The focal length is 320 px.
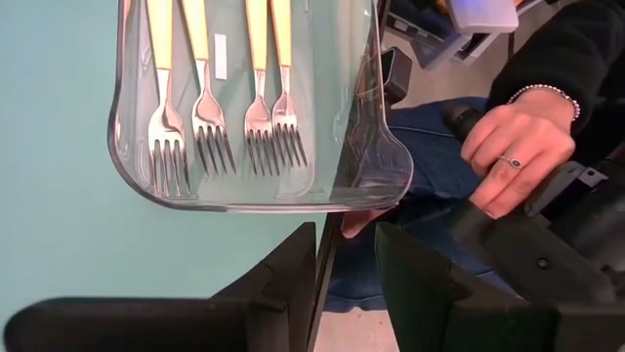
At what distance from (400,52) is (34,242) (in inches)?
12.29

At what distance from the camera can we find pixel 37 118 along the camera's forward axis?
194 millimetres

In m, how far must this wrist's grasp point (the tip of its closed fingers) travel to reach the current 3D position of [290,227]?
0.169

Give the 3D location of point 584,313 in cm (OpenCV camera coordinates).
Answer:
(3.0, 1.5, 3.4)

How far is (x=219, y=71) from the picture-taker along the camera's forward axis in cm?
25.6

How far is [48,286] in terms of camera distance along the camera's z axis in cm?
18.7

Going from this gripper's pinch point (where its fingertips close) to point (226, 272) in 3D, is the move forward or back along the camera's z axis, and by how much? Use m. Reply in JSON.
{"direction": "forward", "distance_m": 0.132}

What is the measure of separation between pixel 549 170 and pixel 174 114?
0.871 feet

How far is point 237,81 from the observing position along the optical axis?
26.4 cm

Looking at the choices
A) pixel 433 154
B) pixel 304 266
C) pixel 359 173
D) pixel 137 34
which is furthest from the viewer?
pixel 433 154

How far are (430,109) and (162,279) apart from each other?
1.678 feet

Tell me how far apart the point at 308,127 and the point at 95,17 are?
0.178 m

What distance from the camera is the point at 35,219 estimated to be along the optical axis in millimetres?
188

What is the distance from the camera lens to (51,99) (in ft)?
0.653

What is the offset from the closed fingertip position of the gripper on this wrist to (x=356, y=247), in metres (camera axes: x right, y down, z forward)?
(0.060, 0.096, 0.422)

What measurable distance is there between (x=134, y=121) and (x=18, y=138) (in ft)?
0.207

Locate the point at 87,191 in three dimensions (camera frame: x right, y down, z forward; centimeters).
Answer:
(-14.8, 0.8, 20.3)

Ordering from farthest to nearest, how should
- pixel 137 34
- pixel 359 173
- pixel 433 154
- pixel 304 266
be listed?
pixel 433 154, pixel 359 173, pixel 137 34, pixel 304 266

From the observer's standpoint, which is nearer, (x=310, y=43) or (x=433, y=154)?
(x=310, y=43)

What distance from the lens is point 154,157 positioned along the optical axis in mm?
225

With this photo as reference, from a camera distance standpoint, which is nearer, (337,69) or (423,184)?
(337,69)

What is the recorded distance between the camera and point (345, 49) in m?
0.330

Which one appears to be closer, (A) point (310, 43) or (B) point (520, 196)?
(B) point (520, 196)

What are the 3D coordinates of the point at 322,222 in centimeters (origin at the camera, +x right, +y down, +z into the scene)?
(0.7, 4.0, 29.1)

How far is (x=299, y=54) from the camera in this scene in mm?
300

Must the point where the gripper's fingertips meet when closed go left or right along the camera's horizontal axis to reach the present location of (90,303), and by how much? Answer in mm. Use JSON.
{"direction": "left", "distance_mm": 35}

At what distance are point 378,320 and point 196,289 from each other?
852 millimetres
